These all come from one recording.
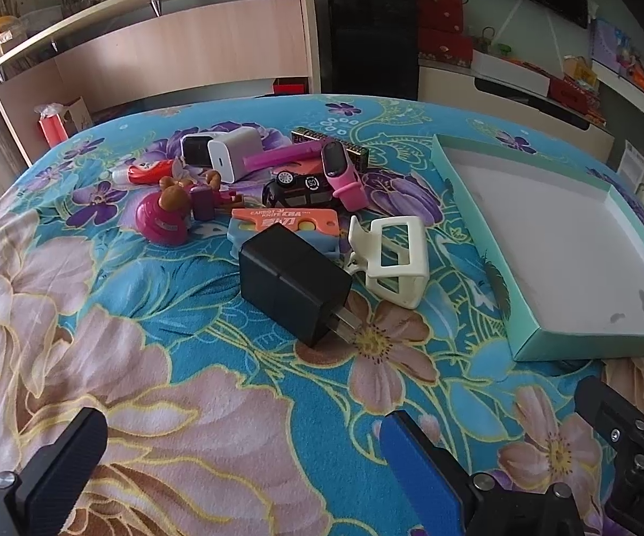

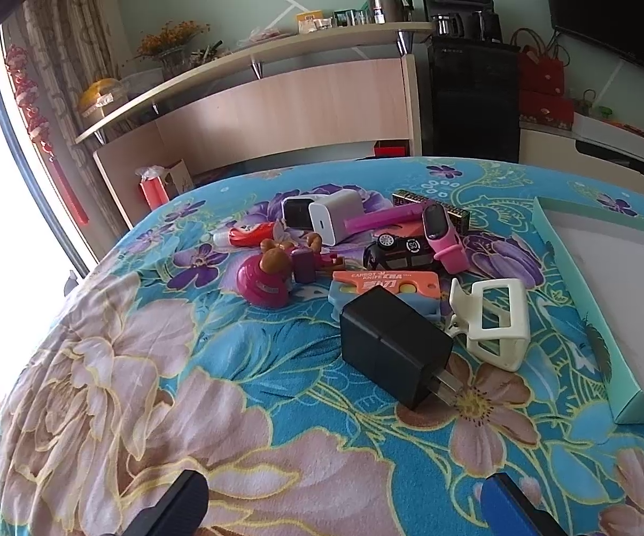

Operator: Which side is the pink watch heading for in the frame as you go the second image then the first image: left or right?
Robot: left
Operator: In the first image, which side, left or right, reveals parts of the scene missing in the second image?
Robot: right
